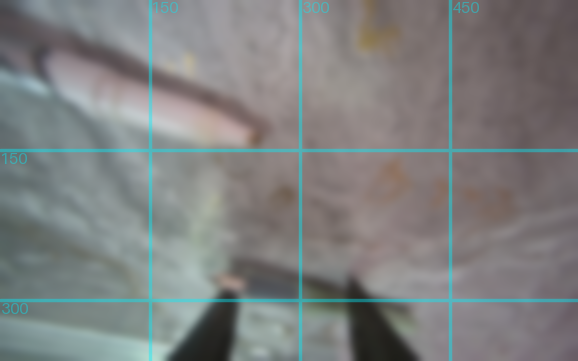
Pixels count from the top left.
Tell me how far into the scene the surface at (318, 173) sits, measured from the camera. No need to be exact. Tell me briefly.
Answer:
About 0.06 meters.
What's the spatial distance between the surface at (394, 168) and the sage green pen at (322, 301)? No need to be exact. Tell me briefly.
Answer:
Somewhere around 0.07 meters.
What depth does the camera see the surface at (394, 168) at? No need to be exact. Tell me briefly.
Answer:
Estimated at 0.06 meters.
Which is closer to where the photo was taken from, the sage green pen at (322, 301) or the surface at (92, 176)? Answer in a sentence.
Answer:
That's the surface at (92, 176).
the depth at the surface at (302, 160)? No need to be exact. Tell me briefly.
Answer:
Looks like 0.06 meters.
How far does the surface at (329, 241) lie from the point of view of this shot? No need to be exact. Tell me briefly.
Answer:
Maybe 0.08 meters.
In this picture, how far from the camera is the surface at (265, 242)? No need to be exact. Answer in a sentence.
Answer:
That's 0.08 meters.
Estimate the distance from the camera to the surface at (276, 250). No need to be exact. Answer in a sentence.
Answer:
The surface at (276, 250) sits about 0.08 meters away.
